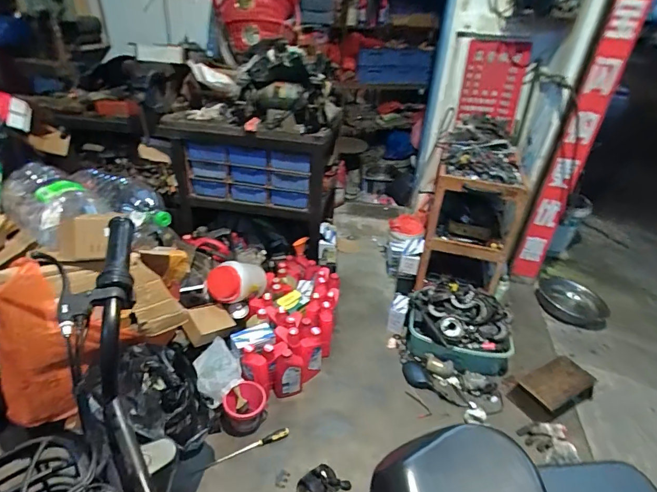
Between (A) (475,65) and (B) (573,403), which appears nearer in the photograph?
(B) (573,403)

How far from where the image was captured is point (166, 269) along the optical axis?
1353mm

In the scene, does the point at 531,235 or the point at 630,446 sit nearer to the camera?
the point at 630,446

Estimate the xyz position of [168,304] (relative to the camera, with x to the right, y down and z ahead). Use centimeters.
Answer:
(-55.2, 20.1, 135.5)

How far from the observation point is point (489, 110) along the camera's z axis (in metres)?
2.261

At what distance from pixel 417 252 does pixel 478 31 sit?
3.930 feet

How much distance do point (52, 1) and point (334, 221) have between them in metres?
1.921

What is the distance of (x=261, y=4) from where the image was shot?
1.718 metres

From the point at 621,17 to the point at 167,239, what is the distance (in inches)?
92.57

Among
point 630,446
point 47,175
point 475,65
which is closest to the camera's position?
point 47,175

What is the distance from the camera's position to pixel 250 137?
184.5cm

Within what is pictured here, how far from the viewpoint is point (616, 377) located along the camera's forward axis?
6.712 feet

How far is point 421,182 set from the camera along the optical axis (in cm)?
256.4

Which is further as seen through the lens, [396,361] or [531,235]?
[531,235]

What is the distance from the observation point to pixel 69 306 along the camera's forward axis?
51.5 centimetres

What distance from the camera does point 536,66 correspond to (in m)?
2.186

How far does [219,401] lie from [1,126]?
132.5 centimetres

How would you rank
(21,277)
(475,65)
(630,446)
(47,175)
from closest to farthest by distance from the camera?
1. (21,277)
2. (47,175)
3. (630,446)
4. (475,65)

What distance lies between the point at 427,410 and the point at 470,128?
1548 mm

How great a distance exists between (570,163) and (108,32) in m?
2.685

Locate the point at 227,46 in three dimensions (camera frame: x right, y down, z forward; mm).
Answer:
(-474, -938, 1854)

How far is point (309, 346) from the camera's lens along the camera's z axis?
1655 mm

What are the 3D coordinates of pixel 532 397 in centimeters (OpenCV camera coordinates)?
(84.7, 63.0, 168.1)
